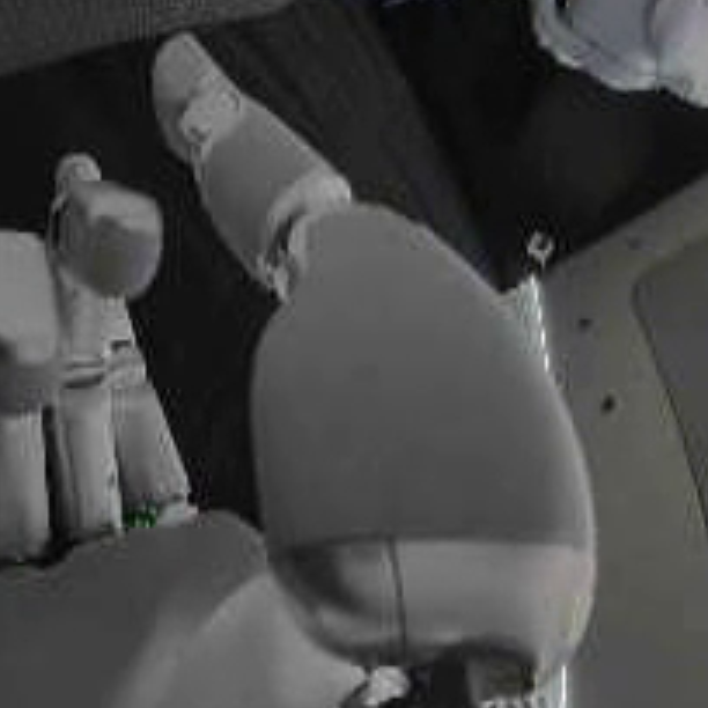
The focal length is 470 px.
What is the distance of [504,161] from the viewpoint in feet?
8.101

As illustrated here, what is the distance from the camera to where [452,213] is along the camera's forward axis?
2506mm

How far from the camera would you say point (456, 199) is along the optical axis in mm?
2566

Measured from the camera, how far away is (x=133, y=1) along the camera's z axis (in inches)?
11.67

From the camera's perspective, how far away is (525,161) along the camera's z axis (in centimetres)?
243.7

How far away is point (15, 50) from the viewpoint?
217 millimetres
